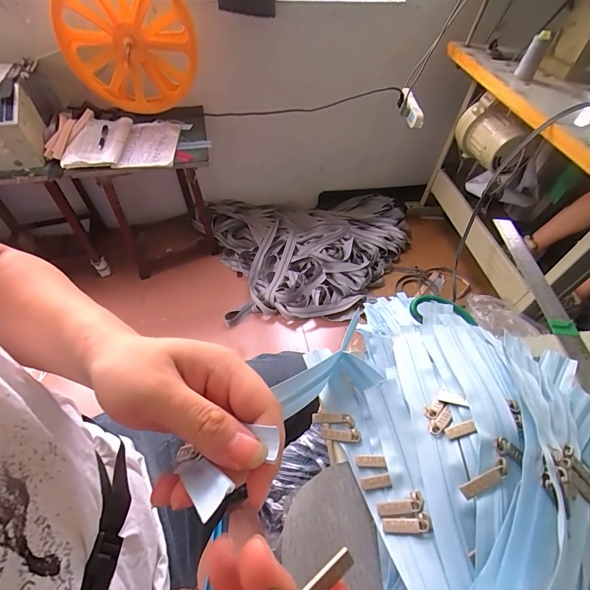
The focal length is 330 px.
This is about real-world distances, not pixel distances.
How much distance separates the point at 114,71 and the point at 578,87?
1.395 m

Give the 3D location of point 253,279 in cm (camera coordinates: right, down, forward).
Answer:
(-16.8, -6.3, 132.9)

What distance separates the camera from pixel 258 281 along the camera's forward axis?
1.319 meters

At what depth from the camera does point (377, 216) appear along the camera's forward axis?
154.5 centimetres

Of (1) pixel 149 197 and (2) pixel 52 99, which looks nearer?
(2) pixel 52 99

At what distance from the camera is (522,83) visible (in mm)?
1060

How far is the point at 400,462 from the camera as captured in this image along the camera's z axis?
28.4 cm

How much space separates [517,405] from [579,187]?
1.321m

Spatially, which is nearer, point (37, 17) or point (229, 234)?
point (37, 17)

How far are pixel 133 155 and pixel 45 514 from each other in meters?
0.945

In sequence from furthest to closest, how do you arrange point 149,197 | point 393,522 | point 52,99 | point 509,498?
1. point 149,197
2. point 52,99
3. point 393,522
4. point 509,498

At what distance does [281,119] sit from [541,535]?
4.335ft

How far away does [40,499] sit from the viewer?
235 mm

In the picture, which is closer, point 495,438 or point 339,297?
point 495,438

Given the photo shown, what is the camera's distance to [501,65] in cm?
116.4

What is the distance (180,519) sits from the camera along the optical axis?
16.41 inches

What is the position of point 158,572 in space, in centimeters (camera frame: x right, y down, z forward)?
(-14.7, 30.0, 35.6)

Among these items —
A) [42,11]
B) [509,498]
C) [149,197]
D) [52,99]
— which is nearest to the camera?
[509,498]

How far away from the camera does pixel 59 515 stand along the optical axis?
248mm

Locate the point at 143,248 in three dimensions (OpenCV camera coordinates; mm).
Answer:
(-635, -193, 1378)

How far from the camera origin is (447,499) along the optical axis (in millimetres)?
253

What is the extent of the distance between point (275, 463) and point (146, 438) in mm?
348

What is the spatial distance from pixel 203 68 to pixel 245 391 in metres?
1.248
